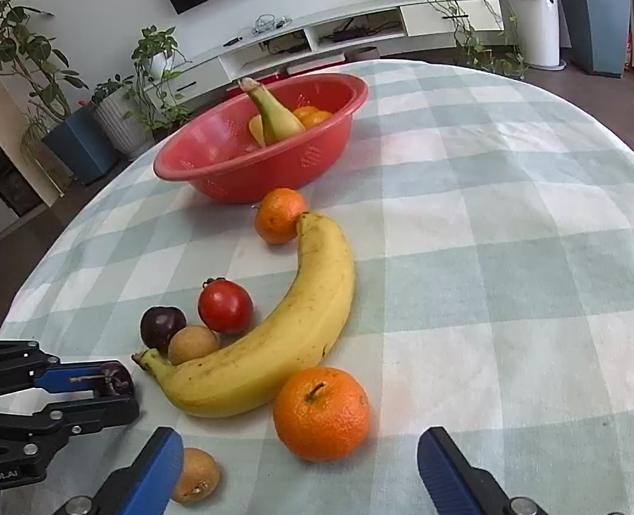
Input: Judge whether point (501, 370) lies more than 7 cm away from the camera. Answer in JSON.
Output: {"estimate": true}
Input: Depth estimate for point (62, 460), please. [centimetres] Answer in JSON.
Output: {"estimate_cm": 16.9}
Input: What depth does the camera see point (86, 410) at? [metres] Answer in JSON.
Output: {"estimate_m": 0.154}
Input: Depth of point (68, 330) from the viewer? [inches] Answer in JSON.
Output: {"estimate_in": 10.6}
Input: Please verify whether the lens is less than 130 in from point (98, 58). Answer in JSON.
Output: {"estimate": true}
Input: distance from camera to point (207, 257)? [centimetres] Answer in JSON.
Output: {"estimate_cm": 27.1}
